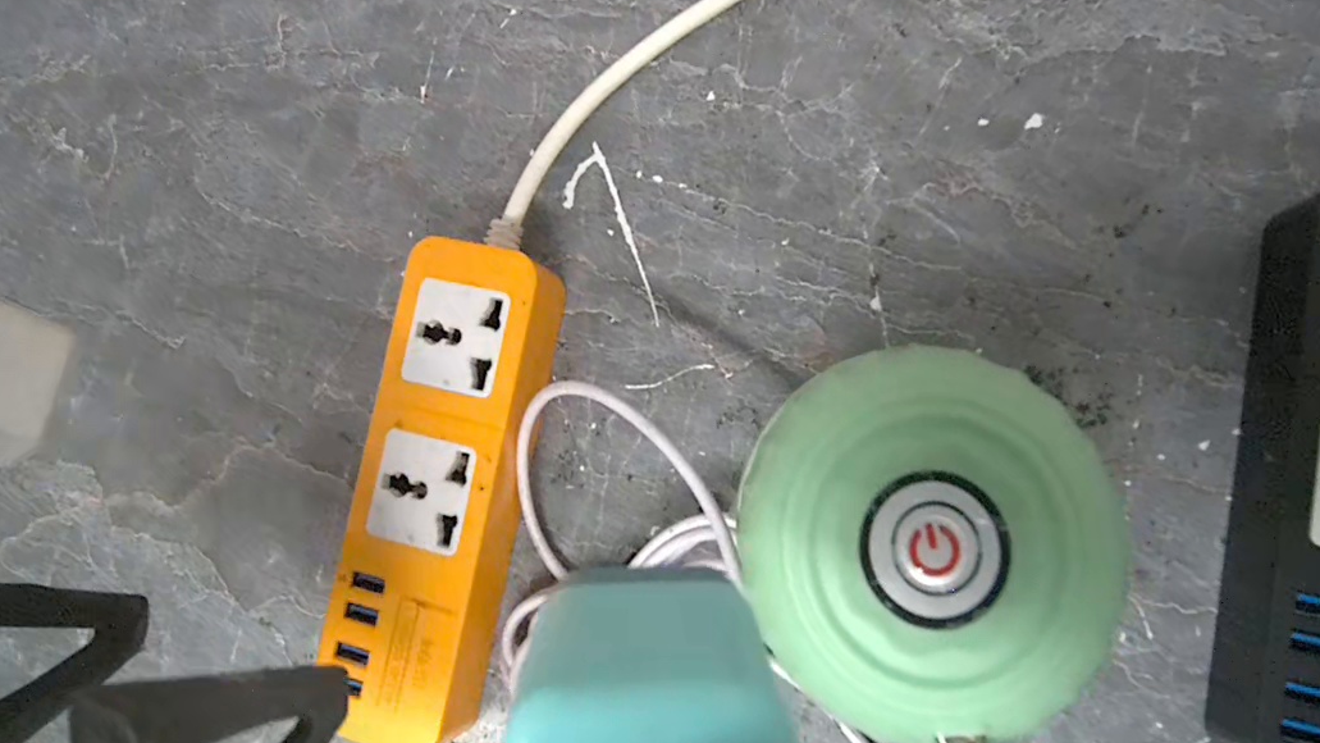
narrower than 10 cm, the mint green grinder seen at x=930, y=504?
yes

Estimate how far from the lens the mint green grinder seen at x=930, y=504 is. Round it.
approx. 7 in

